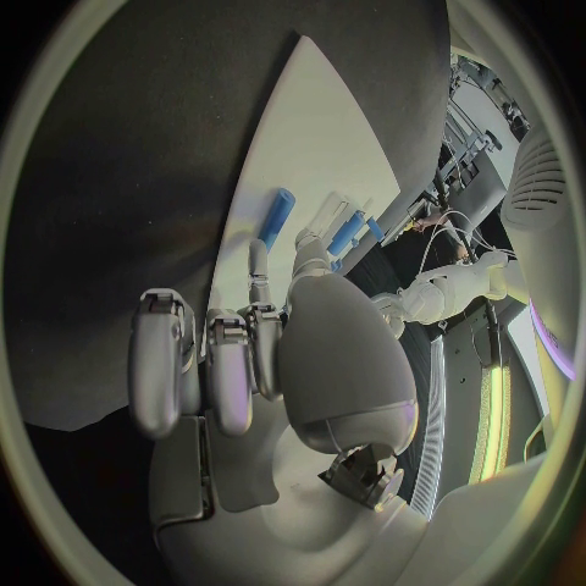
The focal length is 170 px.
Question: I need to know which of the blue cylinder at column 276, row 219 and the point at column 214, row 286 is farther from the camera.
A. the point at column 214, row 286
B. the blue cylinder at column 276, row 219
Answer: A. the point at column 214, row 286

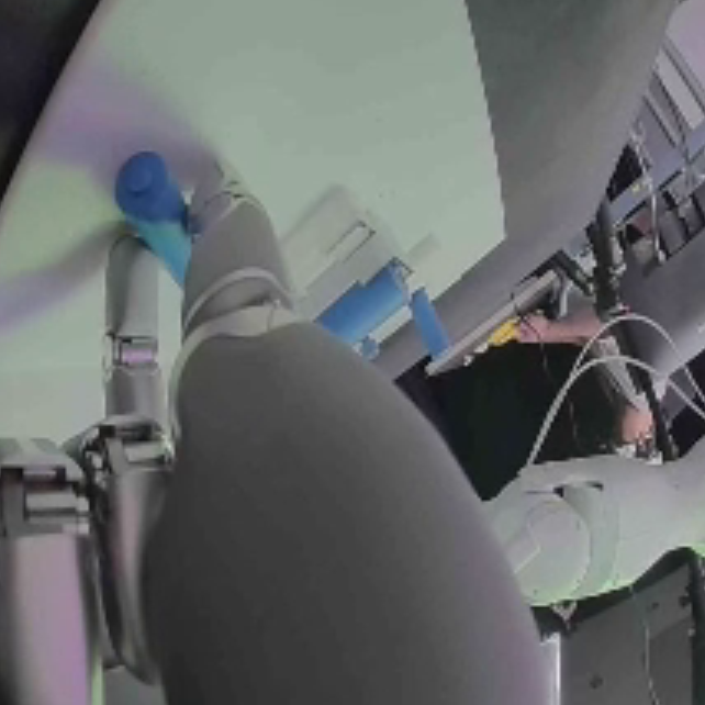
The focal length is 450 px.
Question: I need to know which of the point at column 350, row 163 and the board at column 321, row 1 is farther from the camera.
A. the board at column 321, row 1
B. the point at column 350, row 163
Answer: B. the point at column 350, row 163

